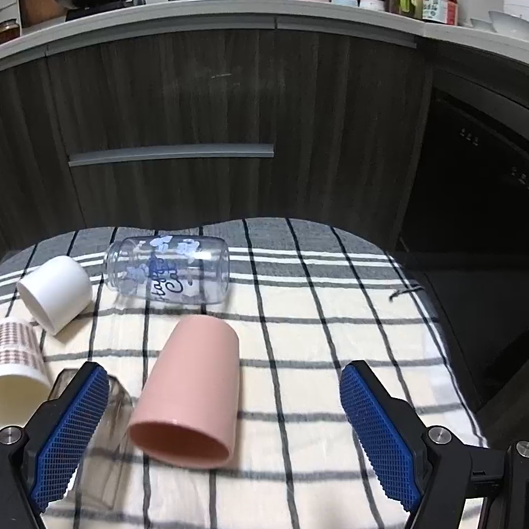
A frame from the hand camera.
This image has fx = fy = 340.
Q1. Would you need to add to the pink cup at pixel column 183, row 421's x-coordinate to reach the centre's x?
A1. Yes.

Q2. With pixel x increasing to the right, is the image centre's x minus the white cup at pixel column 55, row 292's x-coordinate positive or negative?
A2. Positive.

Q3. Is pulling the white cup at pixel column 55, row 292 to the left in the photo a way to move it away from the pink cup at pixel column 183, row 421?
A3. Yes.

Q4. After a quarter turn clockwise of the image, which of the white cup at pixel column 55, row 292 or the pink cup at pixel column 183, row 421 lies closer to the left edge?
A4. The pink cup.

